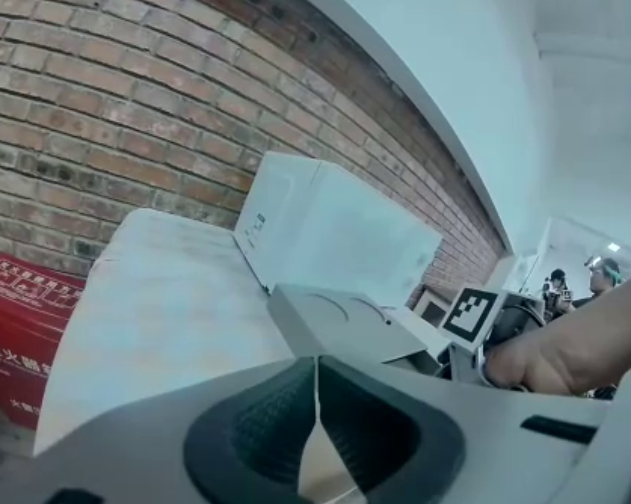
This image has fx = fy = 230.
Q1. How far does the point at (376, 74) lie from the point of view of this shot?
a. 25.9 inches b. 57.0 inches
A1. a.

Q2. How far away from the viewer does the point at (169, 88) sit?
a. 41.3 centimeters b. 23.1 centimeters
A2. a.

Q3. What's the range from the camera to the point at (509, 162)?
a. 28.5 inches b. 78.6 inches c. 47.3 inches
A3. c.

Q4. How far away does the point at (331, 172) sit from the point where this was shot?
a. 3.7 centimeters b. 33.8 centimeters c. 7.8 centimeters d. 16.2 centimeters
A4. b.

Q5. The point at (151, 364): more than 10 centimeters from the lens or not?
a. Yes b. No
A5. a.

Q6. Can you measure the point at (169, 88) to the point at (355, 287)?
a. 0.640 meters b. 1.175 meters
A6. a.

